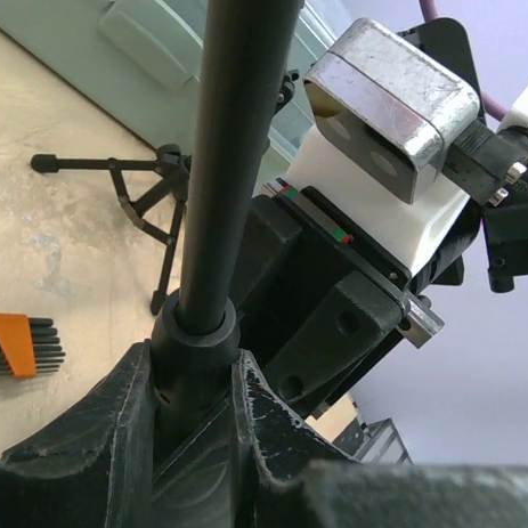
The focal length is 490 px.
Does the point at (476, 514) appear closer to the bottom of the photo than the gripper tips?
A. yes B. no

A

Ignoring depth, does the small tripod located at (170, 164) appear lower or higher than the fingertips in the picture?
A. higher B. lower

A

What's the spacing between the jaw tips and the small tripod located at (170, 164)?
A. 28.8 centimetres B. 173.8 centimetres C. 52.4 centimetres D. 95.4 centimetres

A

